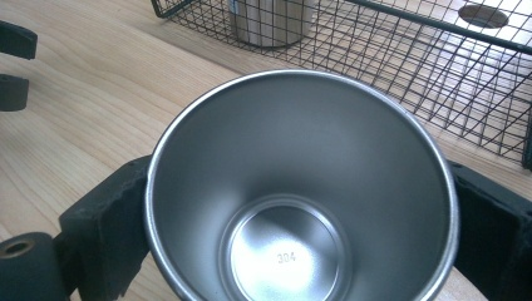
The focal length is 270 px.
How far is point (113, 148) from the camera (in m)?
0.211
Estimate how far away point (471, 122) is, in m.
0.214
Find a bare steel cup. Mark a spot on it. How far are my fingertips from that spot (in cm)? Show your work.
Where the fingertips would meet: pixel (287, 166), depth ≈ 11.2 cm
Bare steel cup: pixel (301, 188), depth ≈ 11.9 cm
Ahead = object depth - fingertip depth = 11.9 - 11.2 = 0.7 cm
Right of the fingertips ≈ 0.7 cm
Down from the fingertips ≈ 1.0 cm
Straight-line distance = √(ahead² + right² + down²) = √(0.7² + 0.7² + 1.0²) = 1.4 cm
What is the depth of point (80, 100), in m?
0.243
